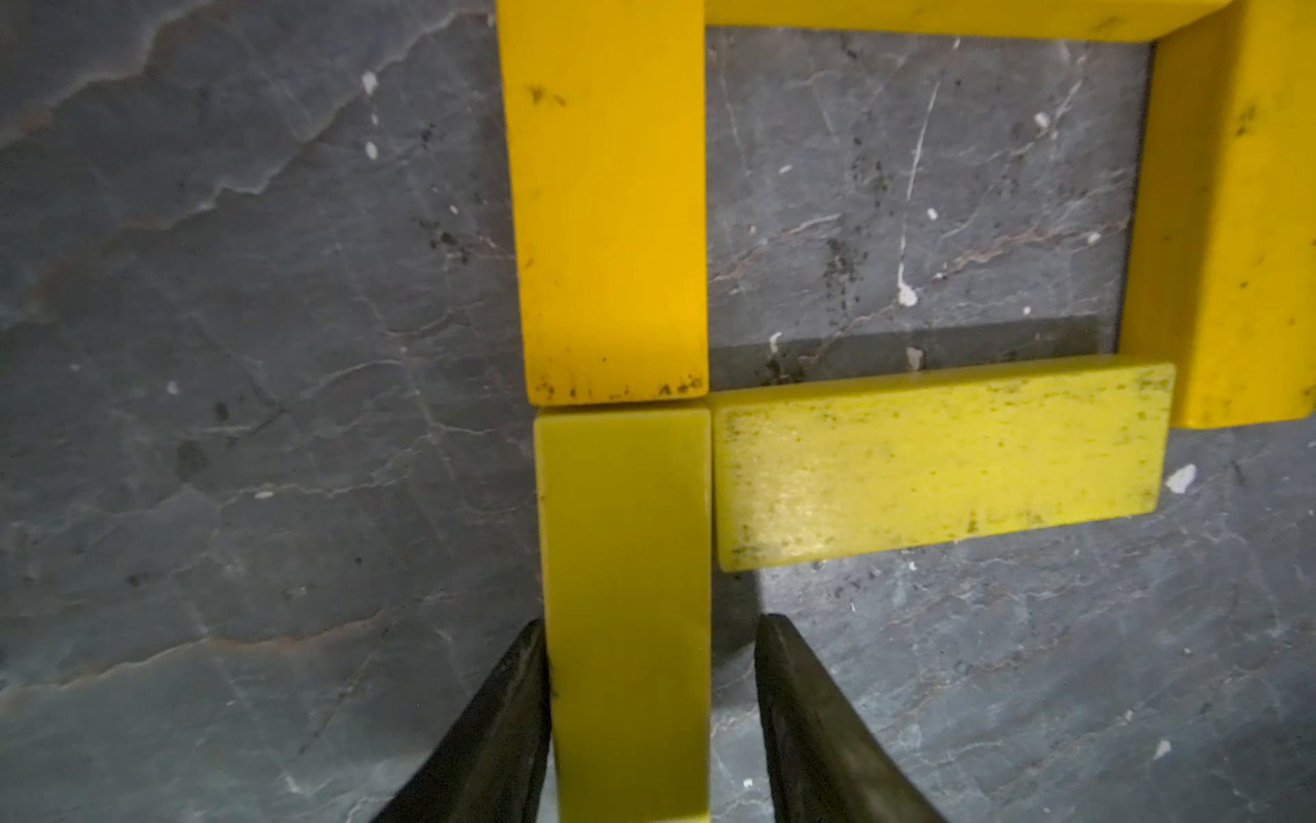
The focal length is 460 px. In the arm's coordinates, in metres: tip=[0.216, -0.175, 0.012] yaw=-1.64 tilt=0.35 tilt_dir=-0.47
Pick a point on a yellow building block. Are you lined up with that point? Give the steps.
Yellow building block: at (624, 467)
Where the gripper would land: (656, 654)
Offset right in the picture: about -0.007 m
Offset up in the picture: about 0.042 m
Picture right, in the arm's axes = (cos(yaw), sin(yaw)) = (cos(-1.64), sin(-1.64)) = (-0.069, -0.998)
Picture up, in the arm's axes = (-sin(yaw), cos(yaw)) = (0.998, -0.069)
Move = offset right * picture right + offset up * picture up = -0.007 * (-0.069, -0.998) + 0.042 * (0.998, -0.069) = (0.042, 0.004) m
Goal = tip + move = (0.216, -0.175) + (0.042, 0.004) = (0.258, -0.171) m
Distance to move = sqrt(0.042^2 + 0.004^2) = 0.042 m
Lined up (within 0.02 m)? 0.042 >= 0.02, so no
